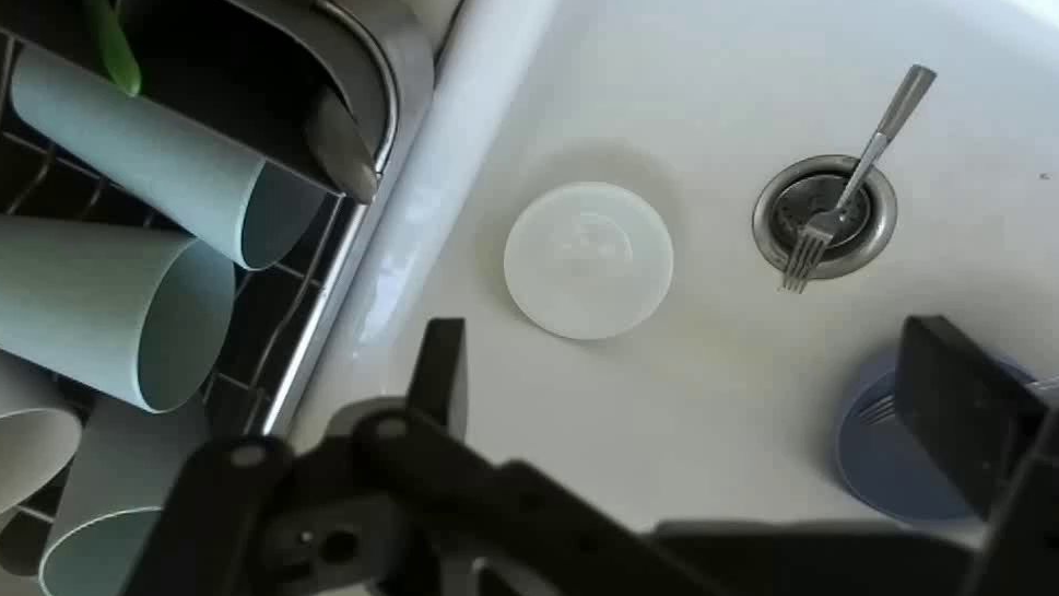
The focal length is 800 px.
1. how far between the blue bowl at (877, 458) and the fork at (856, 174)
about 247 millimeters
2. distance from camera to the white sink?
about 627 millimeters
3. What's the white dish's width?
about 138 millimeters
